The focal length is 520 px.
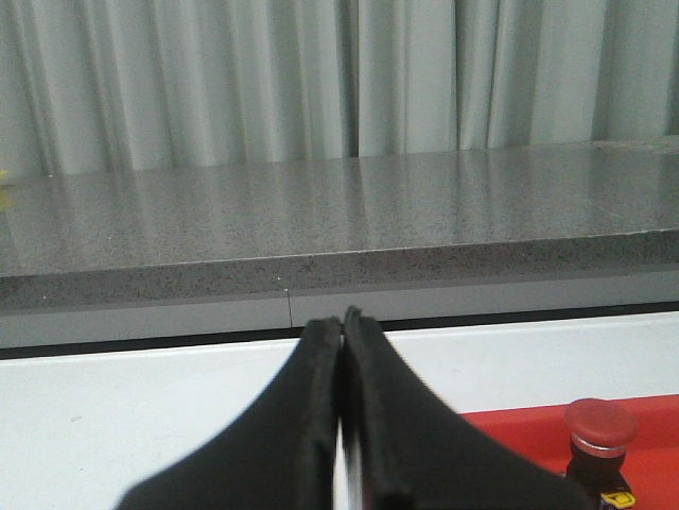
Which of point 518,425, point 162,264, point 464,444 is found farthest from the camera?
point 162,264

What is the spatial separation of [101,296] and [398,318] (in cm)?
32.1

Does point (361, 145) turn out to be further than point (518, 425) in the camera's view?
Yes

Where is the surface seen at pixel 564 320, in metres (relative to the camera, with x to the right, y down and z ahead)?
(0.245, 0.097, 0.572)

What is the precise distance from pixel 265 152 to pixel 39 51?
1.474 ft

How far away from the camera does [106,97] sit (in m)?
1.026

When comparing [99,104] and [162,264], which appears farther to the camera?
[99,104]

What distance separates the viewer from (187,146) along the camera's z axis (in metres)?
1.047

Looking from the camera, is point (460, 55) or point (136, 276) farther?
point (460, 55)

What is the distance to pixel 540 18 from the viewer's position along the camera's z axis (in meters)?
0.967

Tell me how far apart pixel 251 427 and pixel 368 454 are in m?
0.016

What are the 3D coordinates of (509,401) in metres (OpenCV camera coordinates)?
(0.145, 0.145, 0.447)

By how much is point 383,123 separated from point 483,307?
1.712 ft

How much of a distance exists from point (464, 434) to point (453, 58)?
99.1 cm

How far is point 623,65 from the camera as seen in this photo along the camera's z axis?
38.47 inches

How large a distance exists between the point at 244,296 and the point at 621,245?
0.399 metres

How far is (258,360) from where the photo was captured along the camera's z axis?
533 millimetres

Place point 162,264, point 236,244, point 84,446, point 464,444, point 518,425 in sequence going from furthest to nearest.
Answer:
1. point 236,244
2. point 162,264
3. point 84,446
4. point 518,425
5. point 464,444

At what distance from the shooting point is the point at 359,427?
0.084 m

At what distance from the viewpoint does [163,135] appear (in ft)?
3.429

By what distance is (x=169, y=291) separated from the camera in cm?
55.3

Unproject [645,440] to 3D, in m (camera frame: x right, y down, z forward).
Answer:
(0.219, 0.150, 0.376)

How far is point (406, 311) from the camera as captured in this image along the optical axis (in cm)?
58.2
